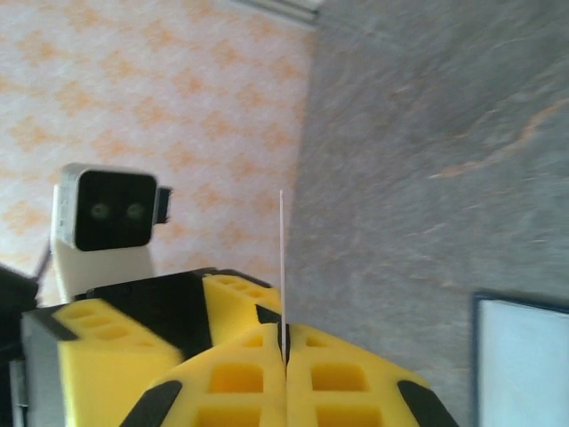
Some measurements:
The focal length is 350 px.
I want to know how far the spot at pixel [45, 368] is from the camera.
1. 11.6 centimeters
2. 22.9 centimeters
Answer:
1. 11.6 centimeters
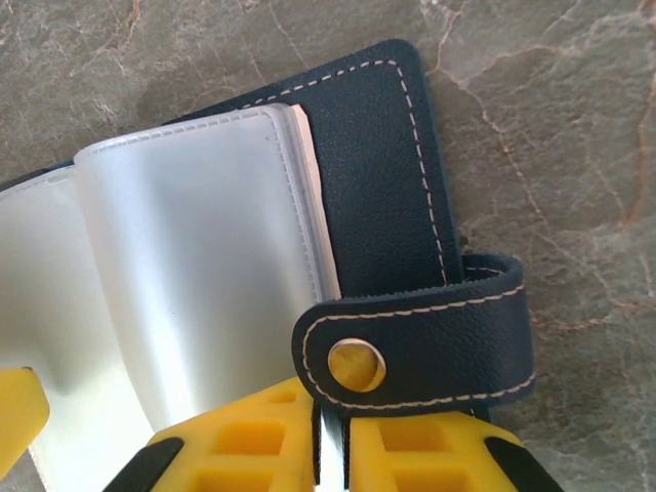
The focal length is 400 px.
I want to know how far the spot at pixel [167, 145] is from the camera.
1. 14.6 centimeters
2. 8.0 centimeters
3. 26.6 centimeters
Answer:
2. 8.0 centimeters
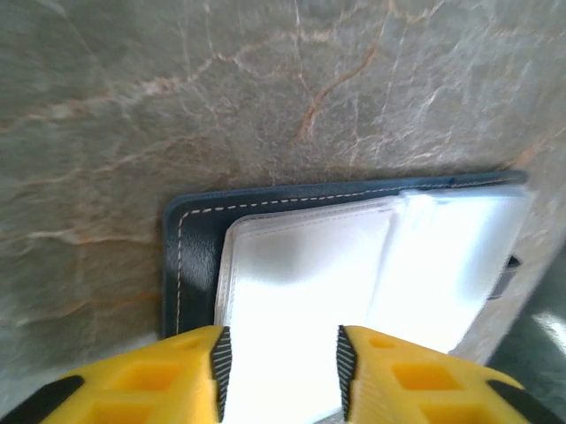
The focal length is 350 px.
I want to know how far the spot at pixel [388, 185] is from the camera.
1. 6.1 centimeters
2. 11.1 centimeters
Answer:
2. 11.1 centimeters
